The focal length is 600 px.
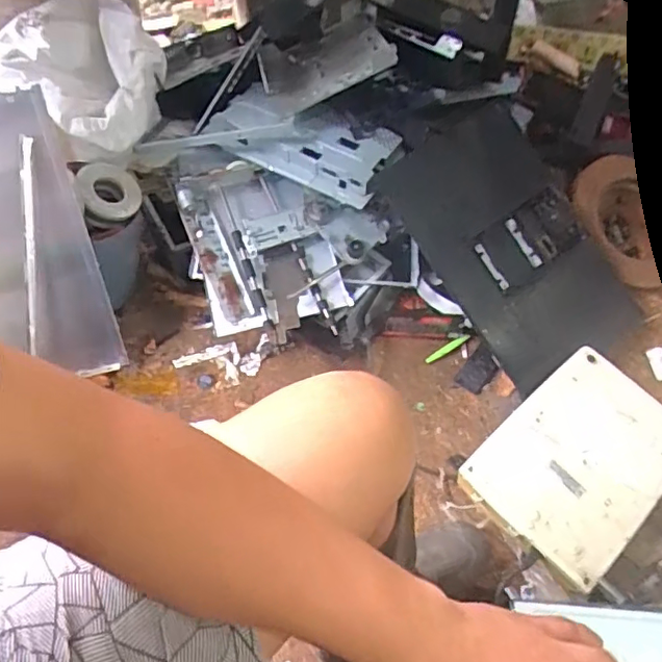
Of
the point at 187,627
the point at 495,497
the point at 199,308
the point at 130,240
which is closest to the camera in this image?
the point at 187,627

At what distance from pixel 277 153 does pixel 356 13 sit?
30.1 centimetres

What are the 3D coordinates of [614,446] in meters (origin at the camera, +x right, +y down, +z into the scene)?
(0.395, 0.160, 0.839)

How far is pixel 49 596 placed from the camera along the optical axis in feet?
1.100

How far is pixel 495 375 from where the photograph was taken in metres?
0.970

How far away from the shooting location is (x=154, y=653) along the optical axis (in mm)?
330

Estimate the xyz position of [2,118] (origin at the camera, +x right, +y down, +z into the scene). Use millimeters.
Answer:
(-459, -297, 842)

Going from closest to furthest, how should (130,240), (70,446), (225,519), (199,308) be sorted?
1. (70,446)
2. (225,519)
3. (130,240)
4. (199,308)

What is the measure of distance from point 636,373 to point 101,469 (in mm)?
933

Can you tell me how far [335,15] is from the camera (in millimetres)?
1050

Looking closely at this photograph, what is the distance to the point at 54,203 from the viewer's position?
4.401ft

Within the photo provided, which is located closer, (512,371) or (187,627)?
(187,627)

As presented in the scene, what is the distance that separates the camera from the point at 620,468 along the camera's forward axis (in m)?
0.820

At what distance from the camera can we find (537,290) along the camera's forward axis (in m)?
0.960

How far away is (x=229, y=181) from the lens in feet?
3.208

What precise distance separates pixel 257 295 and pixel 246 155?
0.811 ft

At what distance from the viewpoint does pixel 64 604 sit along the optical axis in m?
0.330

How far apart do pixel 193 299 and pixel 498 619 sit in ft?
2.618

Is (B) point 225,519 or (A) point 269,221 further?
(A) point 269,221

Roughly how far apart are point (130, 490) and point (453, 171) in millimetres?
797

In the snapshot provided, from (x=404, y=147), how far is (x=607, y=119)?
416 mm

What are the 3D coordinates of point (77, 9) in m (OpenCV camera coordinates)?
(-0.439, -0.556, 1.043)

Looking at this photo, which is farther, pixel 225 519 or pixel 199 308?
pixel 199 308
